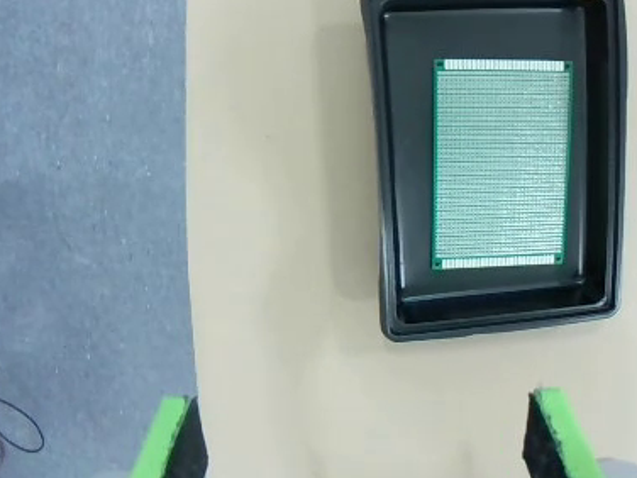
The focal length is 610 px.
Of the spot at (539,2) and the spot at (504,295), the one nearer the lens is the spot at (539,2).
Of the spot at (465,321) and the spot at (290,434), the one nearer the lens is the spot at (465,321).
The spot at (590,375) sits 36.7 centimetres from the camera.
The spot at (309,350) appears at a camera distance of 36.6 centimetres.
